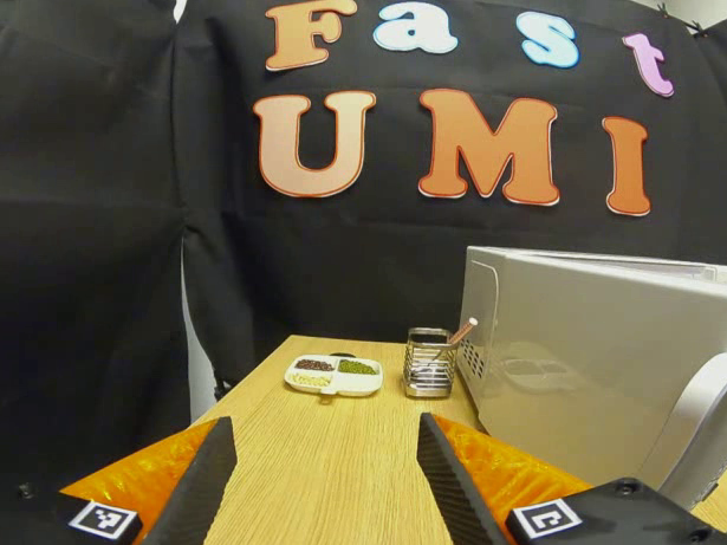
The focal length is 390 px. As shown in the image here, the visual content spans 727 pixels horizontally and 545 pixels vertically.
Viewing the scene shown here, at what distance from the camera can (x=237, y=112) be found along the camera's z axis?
972mm

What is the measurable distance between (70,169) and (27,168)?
0.118 metres

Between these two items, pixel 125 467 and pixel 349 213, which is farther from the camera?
pixel 349 213

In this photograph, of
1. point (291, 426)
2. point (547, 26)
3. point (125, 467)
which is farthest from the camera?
point (547, 26)

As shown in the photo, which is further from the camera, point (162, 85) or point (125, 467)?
point (162, 85)

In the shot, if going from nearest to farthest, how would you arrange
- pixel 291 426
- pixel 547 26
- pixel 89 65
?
pixel 291 426, pixel 89 65, pixel 547 26

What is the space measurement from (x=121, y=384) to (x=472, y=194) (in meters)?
0.989

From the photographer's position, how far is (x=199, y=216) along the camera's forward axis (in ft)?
3.371

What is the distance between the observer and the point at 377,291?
95.8 centimetres

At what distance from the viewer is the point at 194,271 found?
3.430ft

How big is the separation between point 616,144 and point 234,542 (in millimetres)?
1182

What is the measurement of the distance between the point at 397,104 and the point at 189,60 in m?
0.715

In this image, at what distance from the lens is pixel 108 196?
2.287 feet

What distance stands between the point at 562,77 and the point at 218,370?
1429 mm

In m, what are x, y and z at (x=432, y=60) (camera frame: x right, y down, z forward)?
(0.201, -0.636, 0.856)

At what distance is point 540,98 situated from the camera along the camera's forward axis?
823mm

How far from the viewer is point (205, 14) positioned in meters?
0.919

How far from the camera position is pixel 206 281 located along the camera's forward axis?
1.055m

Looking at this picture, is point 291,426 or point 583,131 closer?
point 291,426

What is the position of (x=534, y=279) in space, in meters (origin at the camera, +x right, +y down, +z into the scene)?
(0.179, 0.009, 0.366)

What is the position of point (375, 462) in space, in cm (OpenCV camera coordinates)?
(1.8, 23.1, 35.9)

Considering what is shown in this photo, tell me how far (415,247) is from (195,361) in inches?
30.29

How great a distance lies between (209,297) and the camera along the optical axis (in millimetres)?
1061
